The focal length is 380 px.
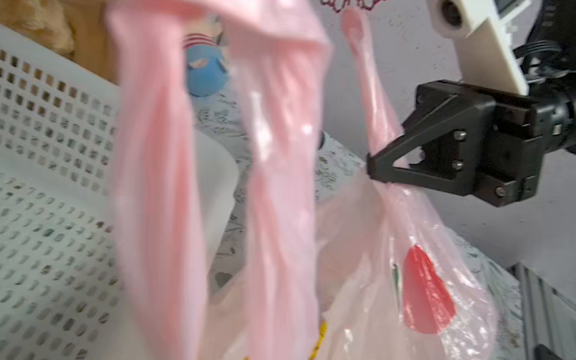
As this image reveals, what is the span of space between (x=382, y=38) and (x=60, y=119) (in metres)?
0.572

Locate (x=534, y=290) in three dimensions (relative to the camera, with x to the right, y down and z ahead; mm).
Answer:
(412, 176, 640)

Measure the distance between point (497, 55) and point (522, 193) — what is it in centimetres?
8.8

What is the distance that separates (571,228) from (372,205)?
1.934 ft

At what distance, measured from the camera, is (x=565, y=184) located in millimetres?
644

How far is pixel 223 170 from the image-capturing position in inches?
13.07

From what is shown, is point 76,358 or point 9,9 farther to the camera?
point 9,9

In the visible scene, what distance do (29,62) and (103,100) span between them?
65mm

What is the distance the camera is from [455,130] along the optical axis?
0.847 ft

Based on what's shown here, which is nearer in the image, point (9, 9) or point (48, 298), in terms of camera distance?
point (48, 298)

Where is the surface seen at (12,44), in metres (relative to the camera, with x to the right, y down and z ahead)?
(-0.225, -0.103, 0.313)

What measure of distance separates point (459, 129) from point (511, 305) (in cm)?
44.3

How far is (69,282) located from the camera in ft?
0.961

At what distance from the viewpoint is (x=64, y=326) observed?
26.6 centimetres

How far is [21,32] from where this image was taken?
0.334 meters

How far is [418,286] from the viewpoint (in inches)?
9.93

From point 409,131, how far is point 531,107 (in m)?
0.074

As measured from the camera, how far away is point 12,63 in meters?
0.320

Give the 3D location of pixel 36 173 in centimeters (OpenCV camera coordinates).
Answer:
(-23.1, -0.4, 34.6)

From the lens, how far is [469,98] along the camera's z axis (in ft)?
0.853
